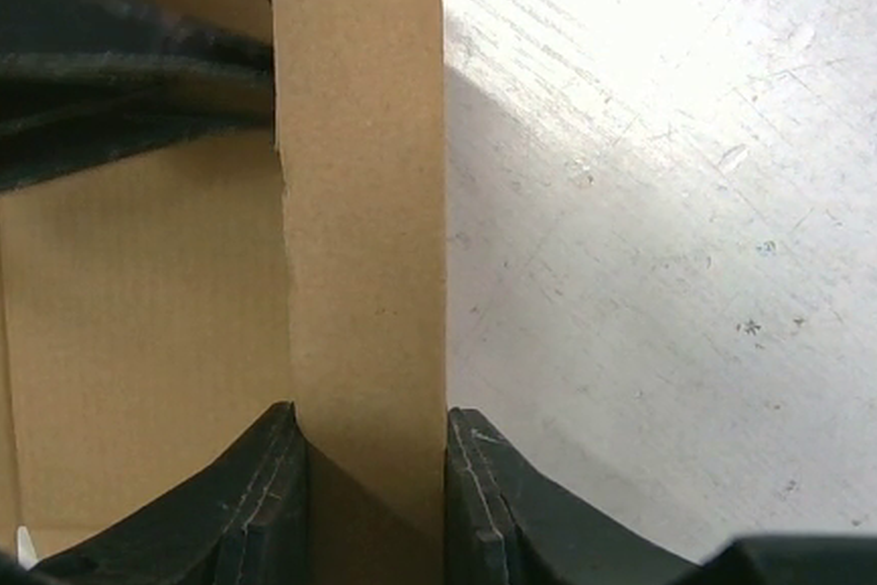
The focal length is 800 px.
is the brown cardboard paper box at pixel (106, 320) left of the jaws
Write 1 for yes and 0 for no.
1

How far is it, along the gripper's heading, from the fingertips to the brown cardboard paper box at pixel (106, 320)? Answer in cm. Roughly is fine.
4 centimetres

